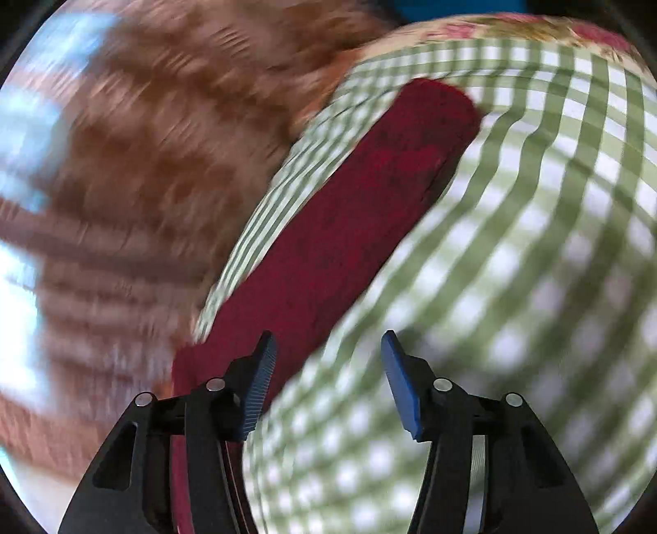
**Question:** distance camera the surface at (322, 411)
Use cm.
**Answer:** The surface at (322, 411) is at a depth of 15.0 cm.

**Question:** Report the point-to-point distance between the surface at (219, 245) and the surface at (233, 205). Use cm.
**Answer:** The surface at (219, 245) and the surface at (233, 205) sit about 7.3 cm from each other.

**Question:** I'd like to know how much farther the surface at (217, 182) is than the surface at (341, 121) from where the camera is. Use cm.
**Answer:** The depth of the surface at (217, 182) exceeds that of the surface at (341, 121) by 12.4 cm.

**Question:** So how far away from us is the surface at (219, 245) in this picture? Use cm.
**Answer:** The z-distance from the camera to the surface at (219, 245) is 40.7 cm.

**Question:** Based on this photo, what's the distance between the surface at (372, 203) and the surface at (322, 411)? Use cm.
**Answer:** The actual distance between the surface at (372, 203) and the surface at (322, 411) is close to 14.3 cm.

